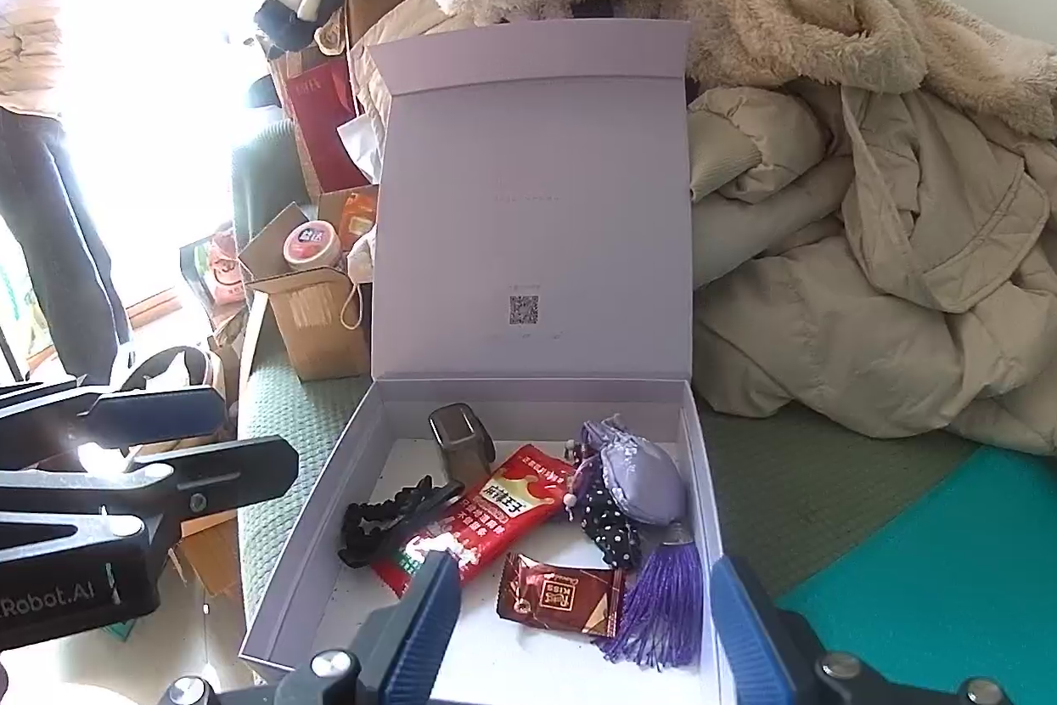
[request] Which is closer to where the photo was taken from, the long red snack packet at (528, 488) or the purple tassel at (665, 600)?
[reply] The purple tassel.
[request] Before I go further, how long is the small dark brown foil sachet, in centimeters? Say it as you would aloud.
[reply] Seven centimetres.
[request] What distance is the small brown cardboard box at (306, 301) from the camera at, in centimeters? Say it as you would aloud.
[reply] Thirty-nine centimetres.
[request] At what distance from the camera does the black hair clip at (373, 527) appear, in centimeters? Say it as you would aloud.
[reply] Thirty centimetres.
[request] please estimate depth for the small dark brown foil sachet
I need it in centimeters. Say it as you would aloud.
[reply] Twenty-seven centimetres.
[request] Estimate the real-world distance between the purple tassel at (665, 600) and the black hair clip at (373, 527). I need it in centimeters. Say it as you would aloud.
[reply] Eighteen centimetres.
